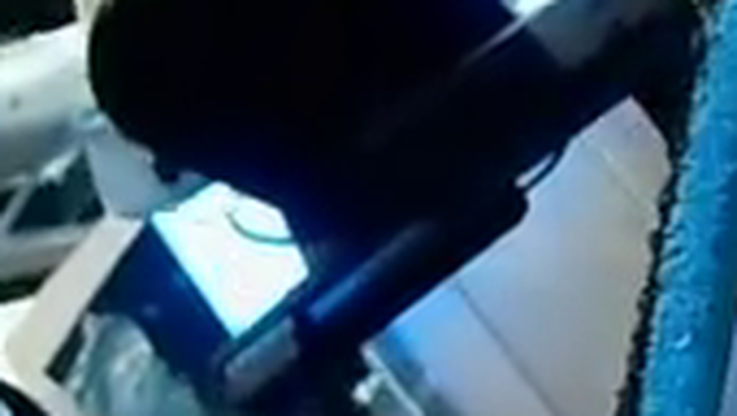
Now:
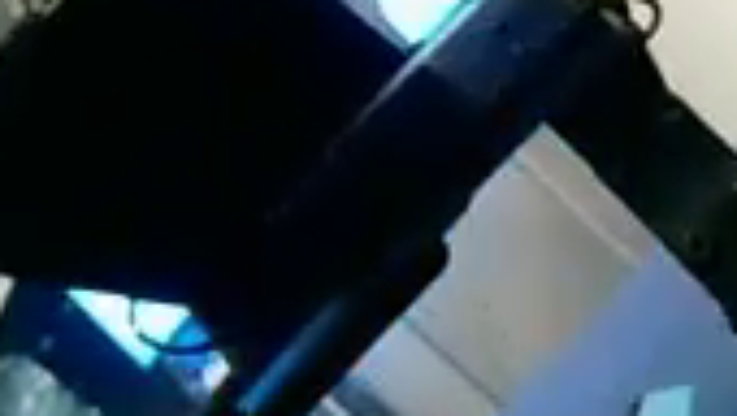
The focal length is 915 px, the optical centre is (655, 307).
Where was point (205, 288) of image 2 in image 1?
[299, 196]
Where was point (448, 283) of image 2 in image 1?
[555, 321]
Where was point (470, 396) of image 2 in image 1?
out of view
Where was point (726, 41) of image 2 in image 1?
out of view
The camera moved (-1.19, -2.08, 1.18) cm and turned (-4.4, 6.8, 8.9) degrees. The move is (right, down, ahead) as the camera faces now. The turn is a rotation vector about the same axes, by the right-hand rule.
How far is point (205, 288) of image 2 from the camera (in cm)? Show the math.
Same point in image 1: (299, 196)
Lens distortion: too large to triangulate
Depth ≈ 15.6 cm
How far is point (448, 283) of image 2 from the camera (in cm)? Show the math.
Same point in image 1: (555, 321)
Lens distortion: small
With the camera's turn undone = (555, 321) rotated by (4.4, -6.8, -8.9) degrees = (441, 275)
Parallax in y = 275 - 283 = -8 px, too small to triangulate
Depth ≈ 209.3 cm
